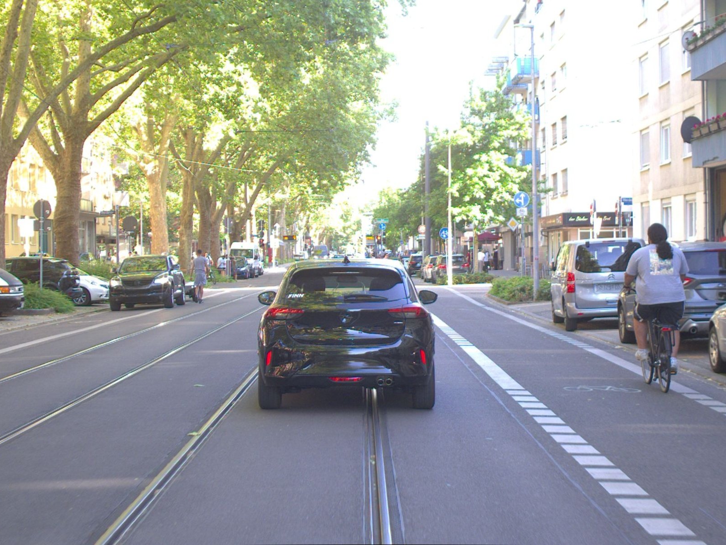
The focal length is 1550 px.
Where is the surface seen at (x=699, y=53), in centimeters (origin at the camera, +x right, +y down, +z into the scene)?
(1114, -719, 5147)

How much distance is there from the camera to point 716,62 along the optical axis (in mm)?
46034

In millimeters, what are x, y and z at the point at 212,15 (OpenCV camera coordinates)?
(-4593, -7797, 47538)

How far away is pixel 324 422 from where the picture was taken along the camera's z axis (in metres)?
14.0

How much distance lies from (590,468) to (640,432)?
8.32 feet

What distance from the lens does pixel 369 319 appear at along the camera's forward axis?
1416cm

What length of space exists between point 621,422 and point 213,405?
160 inches

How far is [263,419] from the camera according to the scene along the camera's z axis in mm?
14162

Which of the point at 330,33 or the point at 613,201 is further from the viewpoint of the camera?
the point at 613,201

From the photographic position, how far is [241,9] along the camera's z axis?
47.8 meters

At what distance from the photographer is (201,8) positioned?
4725 centimetres

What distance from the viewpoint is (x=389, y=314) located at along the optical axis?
14105mm

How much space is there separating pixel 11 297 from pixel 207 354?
17.9 m

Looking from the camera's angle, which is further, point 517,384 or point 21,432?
point 517,384

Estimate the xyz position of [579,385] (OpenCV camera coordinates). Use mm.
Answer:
(2568, 1327, 18417)

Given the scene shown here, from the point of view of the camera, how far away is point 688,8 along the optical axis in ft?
173

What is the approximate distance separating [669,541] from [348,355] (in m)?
5.80

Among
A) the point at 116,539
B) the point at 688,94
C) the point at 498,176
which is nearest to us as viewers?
the point at 116,539

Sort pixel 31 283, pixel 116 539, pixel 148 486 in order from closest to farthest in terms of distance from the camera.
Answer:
pixel 116 539 → pixel 148 486 → pixel 31 283

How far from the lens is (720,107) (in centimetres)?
4791

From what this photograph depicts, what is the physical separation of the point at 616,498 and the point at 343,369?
4.39 meters

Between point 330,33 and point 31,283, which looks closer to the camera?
point 31,283

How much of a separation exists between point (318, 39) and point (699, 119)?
1308cm
